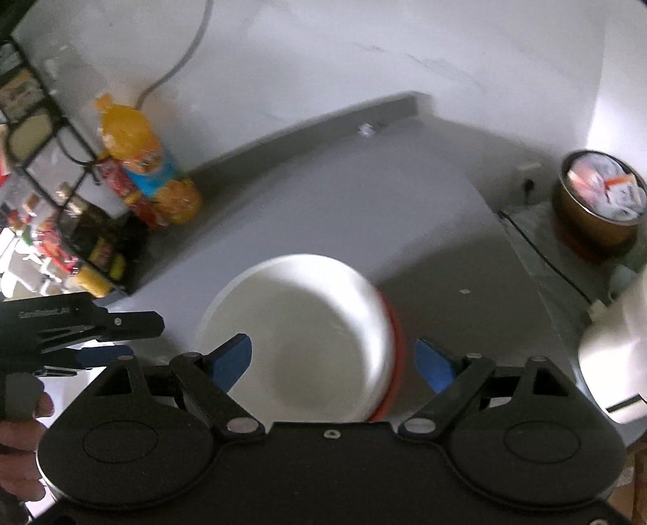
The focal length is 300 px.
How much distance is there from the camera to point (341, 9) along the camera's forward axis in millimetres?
329

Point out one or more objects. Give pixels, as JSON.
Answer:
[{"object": "white appliance", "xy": [615, 343]}, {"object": "red bowl", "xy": [399, 343]}]

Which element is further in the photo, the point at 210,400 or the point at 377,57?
the point at 377,57

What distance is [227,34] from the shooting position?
1.087ft

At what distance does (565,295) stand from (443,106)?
433 mm

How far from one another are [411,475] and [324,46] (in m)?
0.51

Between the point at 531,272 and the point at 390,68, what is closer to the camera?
the point at 390,68

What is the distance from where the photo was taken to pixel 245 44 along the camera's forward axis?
35.2cm

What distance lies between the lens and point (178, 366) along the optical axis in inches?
3.11

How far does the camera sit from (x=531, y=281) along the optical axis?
0.881 feet

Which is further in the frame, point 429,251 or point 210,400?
point 429,251

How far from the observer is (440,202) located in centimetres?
36.2

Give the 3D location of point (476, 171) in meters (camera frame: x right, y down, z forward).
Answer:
(0.338, -0.225, 0.626)

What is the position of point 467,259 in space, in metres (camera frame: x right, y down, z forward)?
(0.148, -0.008, 0.308)

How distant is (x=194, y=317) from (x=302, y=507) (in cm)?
38.7

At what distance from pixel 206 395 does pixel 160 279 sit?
1.491 feet

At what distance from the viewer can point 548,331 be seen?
0.23 metres

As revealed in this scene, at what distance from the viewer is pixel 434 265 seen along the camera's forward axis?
31.6cm
